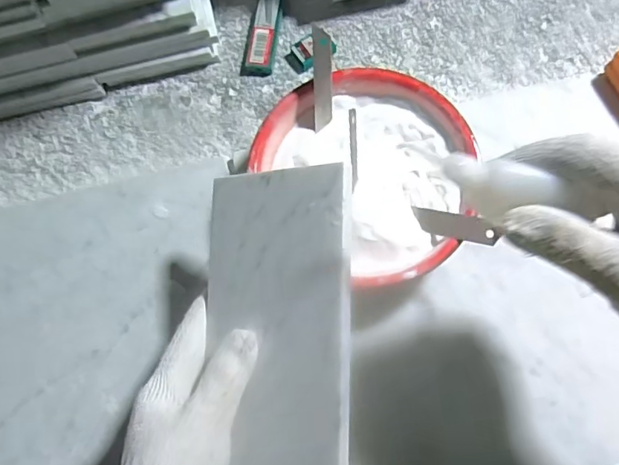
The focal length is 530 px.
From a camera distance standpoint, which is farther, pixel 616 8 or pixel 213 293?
pixel 616 8

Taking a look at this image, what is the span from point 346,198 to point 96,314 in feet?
0.763

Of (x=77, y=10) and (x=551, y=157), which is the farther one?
(x=77, y=10)

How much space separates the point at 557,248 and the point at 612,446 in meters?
0.229

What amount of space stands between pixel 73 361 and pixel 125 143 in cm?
18.4

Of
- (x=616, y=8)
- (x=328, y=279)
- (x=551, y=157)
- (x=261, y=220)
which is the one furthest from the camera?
(x=616, y=8)

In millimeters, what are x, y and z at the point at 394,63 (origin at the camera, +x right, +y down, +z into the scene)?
(77, -153, 472)

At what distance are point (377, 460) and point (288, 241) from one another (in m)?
0.176

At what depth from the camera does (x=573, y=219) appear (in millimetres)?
235

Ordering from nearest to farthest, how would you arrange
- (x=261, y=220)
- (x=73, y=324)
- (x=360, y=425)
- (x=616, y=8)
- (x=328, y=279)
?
(x=328, y=279) < (x=261, y=220) < (x=360, y=425) < (x=73, y=324) < (x=616, y=8)

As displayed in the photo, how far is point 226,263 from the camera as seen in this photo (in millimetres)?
347

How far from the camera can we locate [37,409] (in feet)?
1.334

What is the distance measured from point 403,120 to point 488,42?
13.9cm

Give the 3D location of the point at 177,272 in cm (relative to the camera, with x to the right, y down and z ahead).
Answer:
(-10.3, 3.2, 42.7)

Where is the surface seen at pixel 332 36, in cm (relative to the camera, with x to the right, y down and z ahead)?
(2.2, -18.0, 48.2)

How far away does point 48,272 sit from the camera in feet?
1.425

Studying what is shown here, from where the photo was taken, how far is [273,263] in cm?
32.8

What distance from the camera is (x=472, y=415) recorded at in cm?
38.8

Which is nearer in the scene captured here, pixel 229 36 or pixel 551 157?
pixel 551 157

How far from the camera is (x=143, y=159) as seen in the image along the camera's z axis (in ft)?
1.537

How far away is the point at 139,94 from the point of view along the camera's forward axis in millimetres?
486

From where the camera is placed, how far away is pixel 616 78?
0.423 metres

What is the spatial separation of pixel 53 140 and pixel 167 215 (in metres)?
0.131
